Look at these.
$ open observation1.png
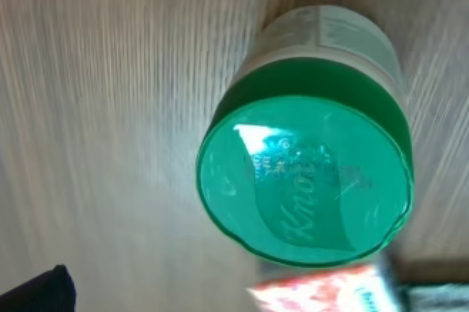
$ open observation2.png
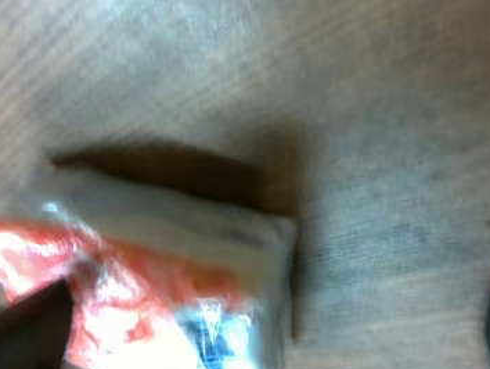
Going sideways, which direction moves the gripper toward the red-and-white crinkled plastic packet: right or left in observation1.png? Right.
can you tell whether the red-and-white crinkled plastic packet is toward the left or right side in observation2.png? Left.
